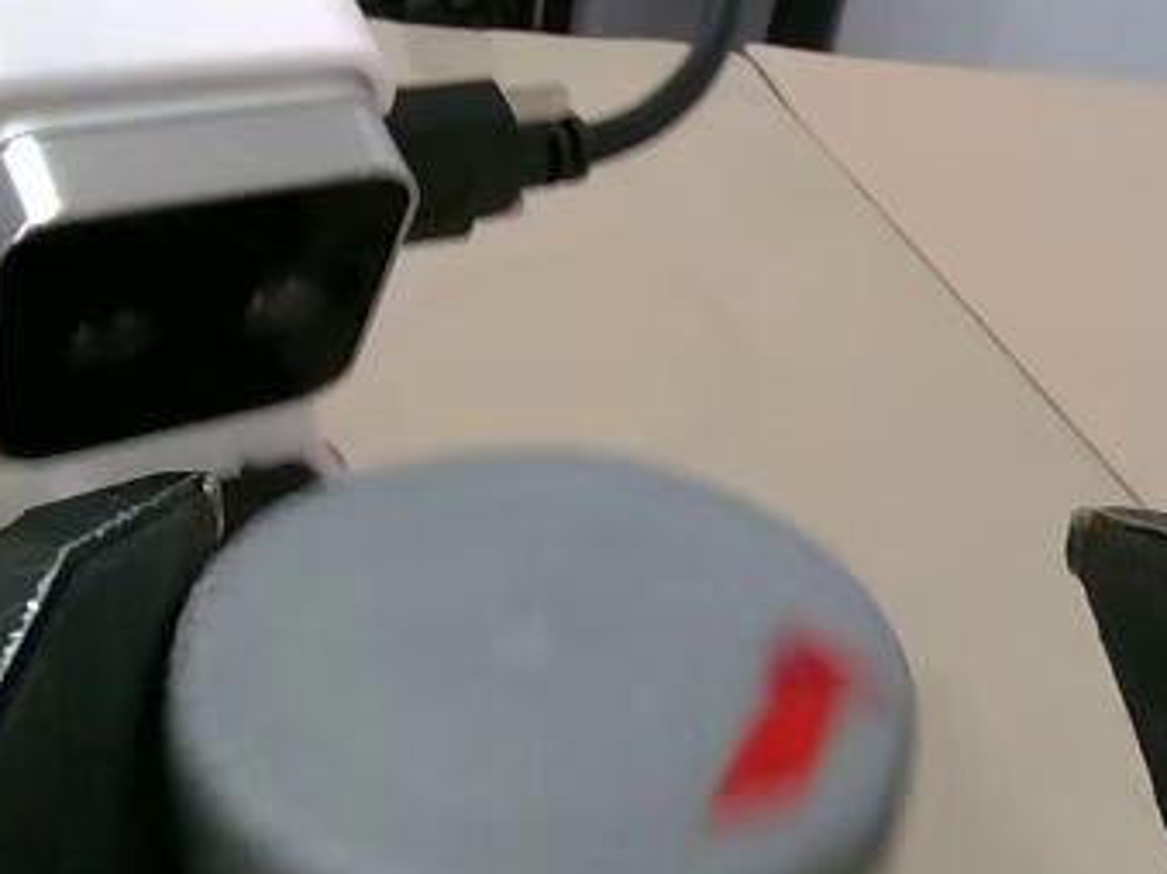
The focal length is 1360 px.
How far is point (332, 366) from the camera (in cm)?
15.4
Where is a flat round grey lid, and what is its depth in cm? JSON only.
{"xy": [531, 676], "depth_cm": 8.2}
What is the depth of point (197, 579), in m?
0.093
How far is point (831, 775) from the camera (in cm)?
8.7
